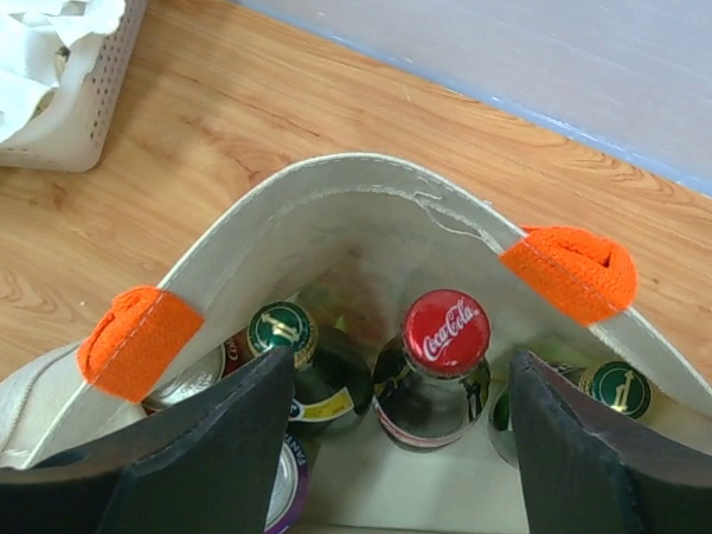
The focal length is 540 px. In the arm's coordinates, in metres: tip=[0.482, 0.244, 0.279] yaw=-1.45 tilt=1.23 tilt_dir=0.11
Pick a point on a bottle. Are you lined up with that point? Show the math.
Bottle: at (431, 377)
Spot straight below the gripper: (399, 413)
Offset right in the picture ≈ 0.010 m
Offset up in the picture ≈ 0.002 m
Picture right, in the arm's axes = (cos(yaw), sin(yaw)) = (cos(-1.45), sin(-1.45)) = (0.121, -0.993)
Picture up, in the arm's axes = (-sin(yaw), cos(yaw)) = (0.993, 0.121)
Move = offset right × picture right + offset up × picture up = 0.010 × (0.121, -0.993) + 0.002 × (0.993, 0.121) = (0.003, -0.010) m
Target = tip + move = (0.482, 0.244) + (0.003, -0.010) = (0.485, 0.234) m
Length of the move = √(0.003² + (-0.010)²) = 0.010 m
Lined up (within 0.02 m)? 0.010 < 0.02, so yes
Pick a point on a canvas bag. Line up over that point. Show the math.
Canvas bag: at (348, 232)
Spot straight below the gripper: (399, 413)
Offset right in the picture ≈ -0.026 m
Offset up in the picture ≈ 0.085 m
Picture right, in the arm's axes = (cos(yaw), sin(yaw)) = (cos(-1.45), sin(-1.45)) = (0.121, -0.993)
Picture up, in the arm's axes = (-sin(yaw), cos(yaw)) = (0.993, 0.121)
Move = offset right × picture right + offset up × picture up = -0.026 × (0.121, -0.993) + 0.085 × (0.993, 0.121) = (0.081, 0.036) m
Target = tip + move = (0.482, 0.244) + (0.081, 0.036) = (0.563, 0.280) m
Length of the move = √(0.081² + 0.036²) = 0.089 m
Lined up to begin with (within 0.02 m)? 0.089 ≥ 0.02, so no
